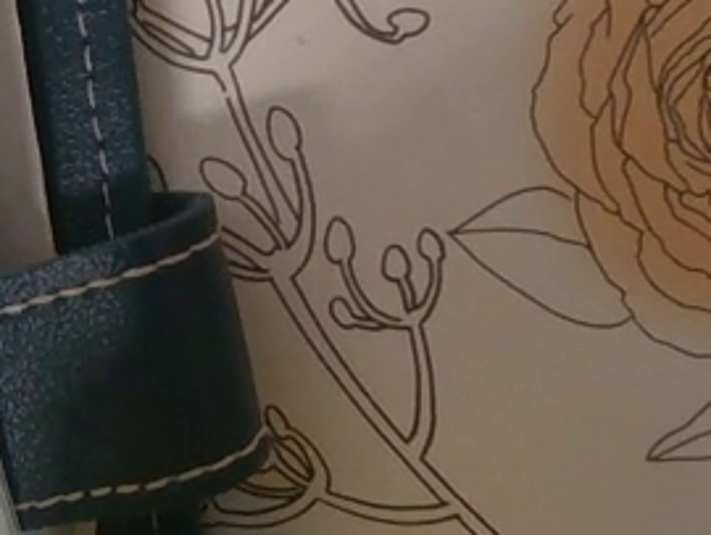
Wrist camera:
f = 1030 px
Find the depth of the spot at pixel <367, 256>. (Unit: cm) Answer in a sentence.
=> The spot at pixel <367, 256> is at a depth of 9.2 centimeters.
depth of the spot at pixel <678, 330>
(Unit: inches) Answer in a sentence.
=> From where the picture was taken, the spot at pixel <678, 330> is about 3.6 inches away.
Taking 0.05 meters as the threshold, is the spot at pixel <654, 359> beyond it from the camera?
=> Yes.
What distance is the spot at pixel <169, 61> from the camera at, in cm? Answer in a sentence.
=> The spot at pixel <169, 61> is at a depth of 9.1 centimeters.
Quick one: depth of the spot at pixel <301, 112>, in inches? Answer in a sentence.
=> Along the camera's viewing axis, the spot at pixel <301, 112> is 3.6 inches out.
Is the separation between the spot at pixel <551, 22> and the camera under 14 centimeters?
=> Yes.
